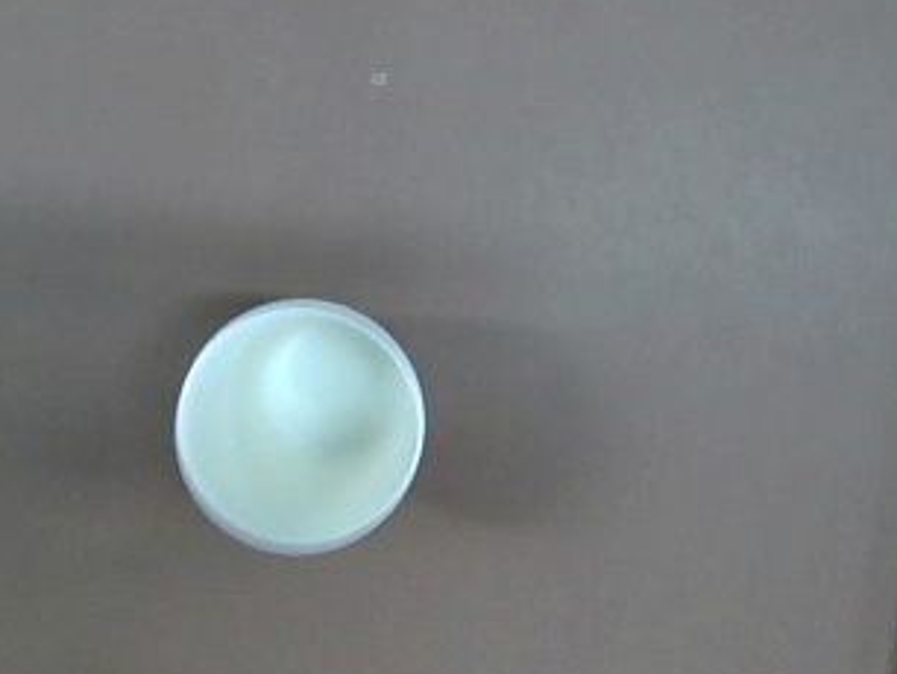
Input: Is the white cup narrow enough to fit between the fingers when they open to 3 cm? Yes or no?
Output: no
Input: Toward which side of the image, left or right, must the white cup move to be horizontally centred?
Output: right
